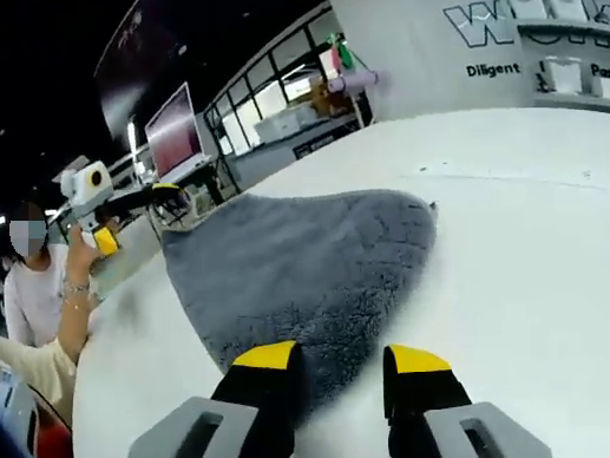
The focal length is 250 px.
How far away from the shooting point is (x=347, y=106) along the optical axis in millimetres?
2530

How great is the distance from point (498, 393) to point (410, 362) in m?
0.049

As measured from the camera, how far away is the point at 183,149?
68.8cm

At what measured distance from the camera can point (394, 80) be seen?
2.081 meters

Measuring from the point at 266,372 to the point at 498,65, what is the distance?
102.17 inches

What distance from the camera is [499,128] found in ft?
1.242

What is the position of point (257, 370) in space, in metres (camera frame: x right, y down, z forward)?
(-0.018, 0.051, 0.079)

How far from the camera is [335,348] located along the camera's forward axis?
11.3cm

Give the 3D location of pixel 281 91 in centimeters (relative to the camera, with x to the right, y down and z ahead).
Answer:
(-50.9, -257.4, 418.9)

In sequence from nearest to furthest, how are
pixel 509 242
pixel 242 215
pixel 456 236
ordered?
pixel 509 242
pixel 456 236
pixel 242 215

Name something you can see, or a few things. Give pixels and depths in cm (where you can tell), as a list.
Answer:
- towel [299,262]
- monitor [175,126]: 67.0 cm
- bare table [558,244]

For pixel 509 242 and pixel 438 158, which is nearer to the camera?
pixel 509 242

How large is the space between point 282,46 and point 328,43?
1.031 metres

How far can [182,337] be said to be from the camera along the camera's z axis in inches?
8.00

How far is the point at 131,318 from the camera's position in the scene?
28.7 cm

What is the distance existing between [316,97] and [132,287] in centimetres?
265.5

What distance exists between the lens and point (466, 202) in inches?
8.10

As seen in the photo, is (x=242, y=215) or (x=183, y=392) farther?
(x=242, y=215)
